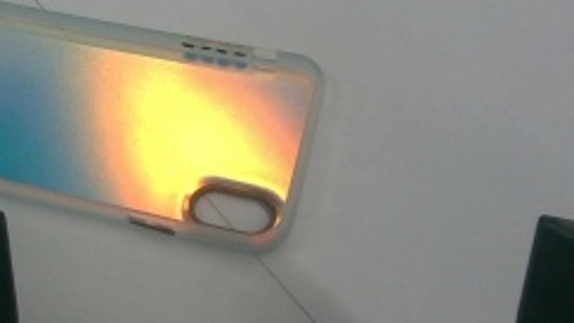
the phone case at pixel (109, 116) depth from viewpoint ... 18.4 cm
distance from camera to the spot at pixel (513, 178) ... 18.3 cm
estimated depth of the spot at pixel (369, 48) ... 20.3 cm
